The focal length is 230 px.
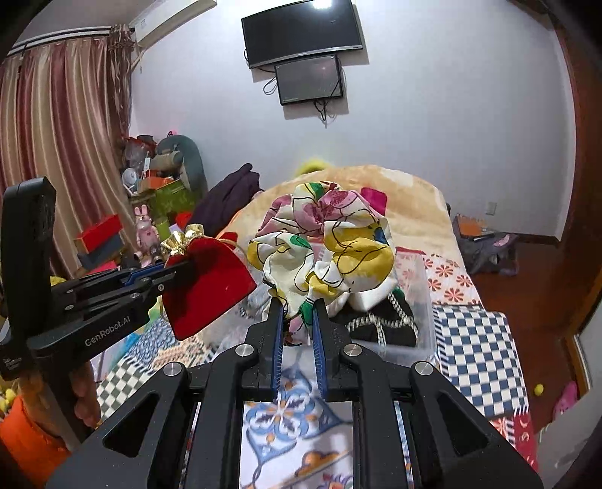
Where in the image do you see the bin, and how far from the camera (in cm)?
(418, 301), 23.3 cm

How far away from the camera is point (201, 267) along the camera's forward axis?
0.547 feet

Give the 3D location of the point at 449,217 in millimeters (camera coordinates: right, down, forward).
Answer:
(486, -101, 610)

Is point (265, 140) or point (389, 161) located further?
point (265, 140)

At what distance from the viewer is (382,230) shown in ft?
0.400

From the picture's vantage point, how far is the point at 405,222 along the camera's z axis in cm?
59.4

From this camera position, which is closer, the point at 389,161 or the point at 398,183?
the point at 398,183

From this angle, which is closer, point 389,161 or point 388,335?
point 388,335

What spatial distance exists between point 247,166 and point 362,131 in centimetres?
74.8

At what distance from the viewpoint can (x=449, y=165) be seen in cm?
116.0

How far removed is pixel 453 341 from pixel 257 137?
5.203 feet

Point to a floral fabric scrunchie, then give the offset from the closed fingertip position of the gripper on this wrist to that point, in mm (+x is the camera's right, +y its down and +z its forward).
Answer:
(327, 241), offset (17, -41, -8)

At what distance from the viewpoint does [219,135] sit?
1517 millimetres

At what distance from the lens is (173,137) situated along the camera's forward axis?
1537 millimetres

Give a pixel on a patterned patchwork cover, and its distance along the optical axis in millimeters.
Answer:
[474, 350], 203 millimeters

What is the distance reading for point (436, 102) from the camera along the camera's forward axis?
983 mm

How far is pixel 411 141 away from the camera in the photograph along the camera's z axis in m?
1.174

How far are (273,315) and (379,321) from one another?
13.9 centimetres

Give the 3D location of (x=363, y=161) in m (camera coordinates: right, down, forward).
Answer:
(0.437, -0.552, 1.349)

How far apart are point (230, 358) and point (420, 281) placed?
24.1 cm
